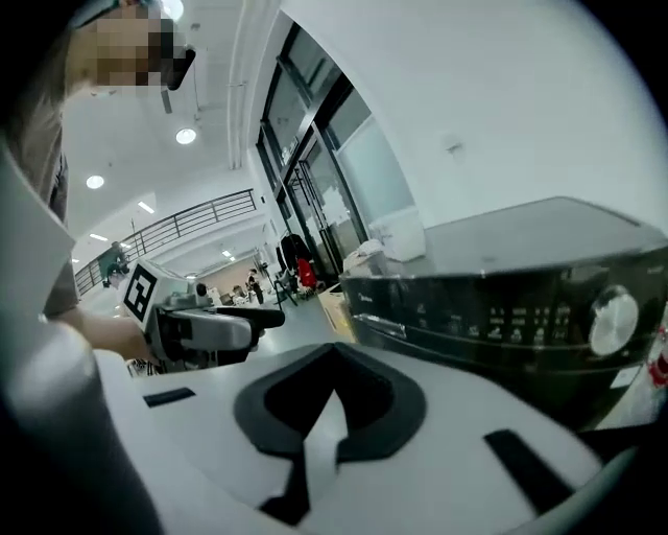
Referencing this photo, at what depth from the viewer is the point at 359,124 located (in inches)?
53.87

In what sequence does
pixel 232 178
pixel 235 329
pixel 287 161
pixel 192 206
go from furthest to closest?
pixel 232 178 → pixel 192 206 → pixel 287 161 → pixel 235 329

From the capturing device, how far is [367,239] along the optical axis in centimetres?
194.6

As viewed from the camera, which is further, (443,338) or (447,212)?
(447,212)

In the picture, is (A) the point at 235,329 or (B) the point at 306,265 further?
(B) the point at 306,265

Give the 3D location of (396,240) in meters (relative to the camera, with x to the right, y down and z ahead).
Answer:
(0.120, -0.050, 0.292)

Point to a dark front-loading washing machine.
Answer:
(522, 304)

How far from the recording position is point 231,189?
434.8 cm

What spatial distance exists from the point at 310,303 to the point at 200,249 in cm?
408.0

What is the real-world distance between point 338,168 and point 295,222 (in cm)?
195.4

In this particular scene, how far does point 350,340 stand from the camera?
135.2 cm

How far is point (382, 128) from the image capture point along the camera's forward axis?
878 millimetres

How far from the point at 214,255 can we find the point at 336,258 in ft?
15.870

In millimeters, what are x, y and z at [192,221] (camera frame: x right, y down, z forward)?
(-4302, -1382, 3716)

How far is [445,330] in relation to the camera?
0.198 m

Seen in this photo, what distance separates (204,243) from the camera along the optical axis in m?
3.903

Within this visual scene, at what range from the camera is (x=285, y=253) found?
323.0 cm

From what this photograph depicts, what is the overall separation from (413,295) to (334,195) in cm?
218.0
